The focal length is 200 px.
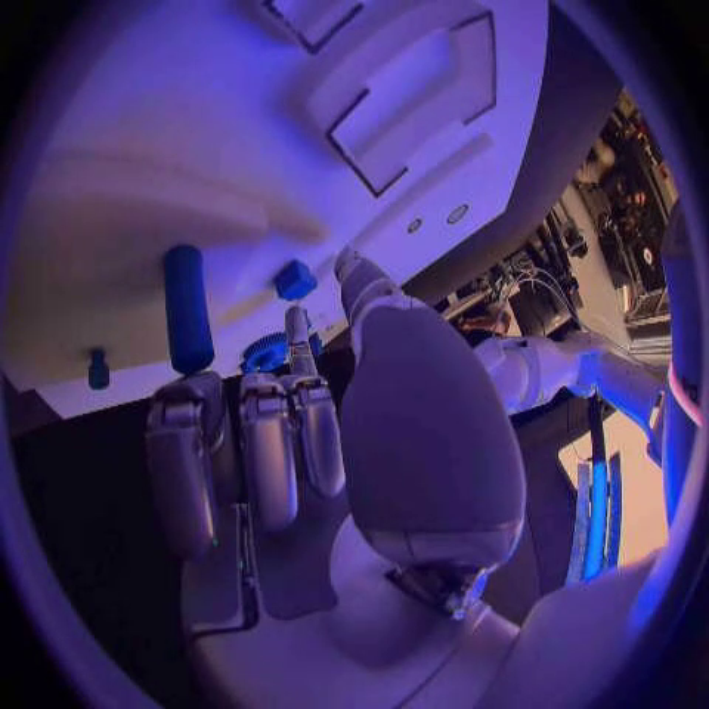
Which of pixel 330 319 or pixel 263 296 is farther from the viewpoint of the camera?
pixel 330 319

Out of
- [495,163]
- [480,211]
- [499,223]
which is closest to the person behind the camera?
[495,163]

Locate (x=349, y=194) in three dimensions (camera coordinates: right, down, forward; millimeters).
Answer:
(0, -73, 100)

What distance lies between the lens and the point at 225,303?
118 millimetres

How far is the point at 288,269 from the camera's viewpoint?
5.04 inches

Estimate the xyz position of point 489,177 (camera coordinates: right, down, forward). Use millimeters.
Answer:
(118, -118, 118)

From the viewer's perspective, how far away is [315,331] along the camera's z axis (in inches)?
10.76

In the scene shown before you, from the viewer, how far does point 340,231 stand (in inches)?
4.91

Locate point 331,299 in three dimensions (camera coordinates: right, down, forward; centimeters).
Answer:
(-1.7, -4.3, 19.9)

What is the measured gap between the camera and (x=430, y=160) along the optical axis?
0.312 ft

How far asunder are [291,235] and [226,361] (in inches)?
6.08

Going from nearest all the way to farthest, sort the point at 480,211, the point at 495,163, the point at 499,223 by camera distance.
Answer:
1. the point at 495,163
2. the point at 480,211
3. the point at 499,223

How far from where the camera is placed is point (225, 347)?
0.175 metres

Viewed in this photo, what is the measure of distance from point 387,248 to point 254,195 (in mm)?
113

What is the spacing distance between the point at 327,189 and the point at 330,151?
0.77 inches

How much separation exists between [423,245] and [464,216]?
51 millimetres

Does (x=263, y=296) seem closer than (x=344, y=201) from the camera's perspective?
No

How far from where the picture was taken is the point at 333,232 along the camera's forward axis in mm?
123

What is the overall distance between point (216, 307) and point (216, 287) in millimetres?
23

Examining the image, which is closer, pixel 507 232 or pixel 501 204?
pixel 501 204

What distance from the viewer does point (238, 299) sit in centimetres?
12.8

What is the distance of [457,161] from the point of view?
0.320ft

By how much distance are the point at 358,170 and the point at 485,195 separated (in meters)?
0.159
